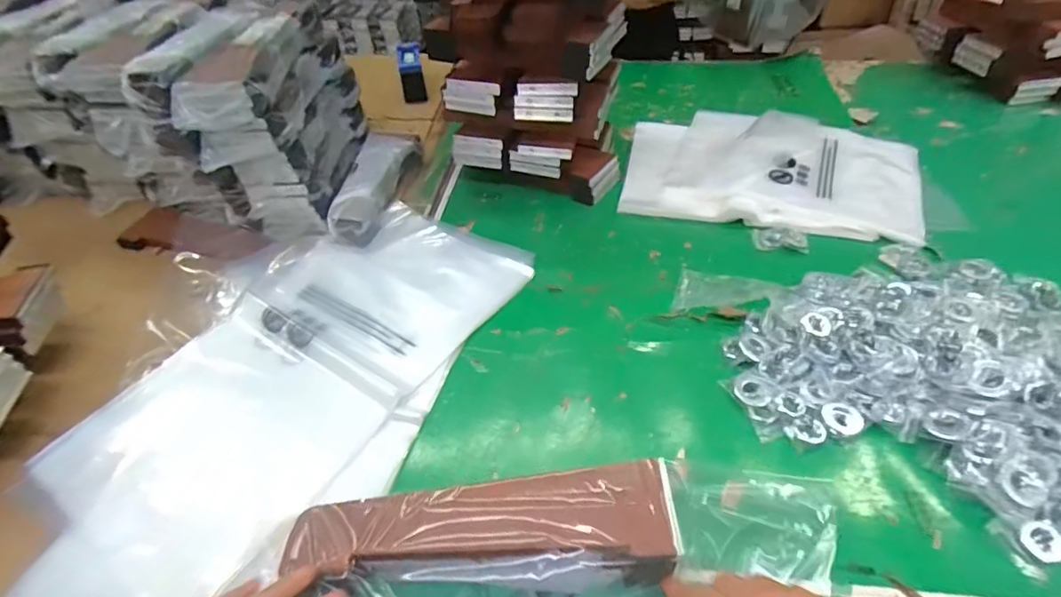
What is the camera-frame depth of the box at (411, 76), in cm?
103.4
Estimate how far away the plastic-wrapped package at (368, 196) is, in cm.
79.7
